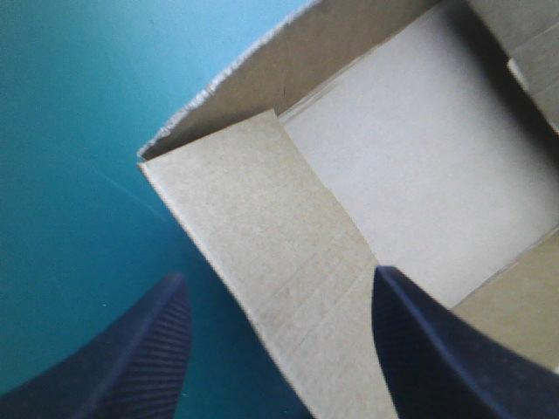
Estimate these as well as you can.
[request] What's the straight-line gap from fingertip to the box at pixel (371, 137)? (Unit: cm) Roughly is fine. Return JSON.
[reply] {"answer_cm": 20}
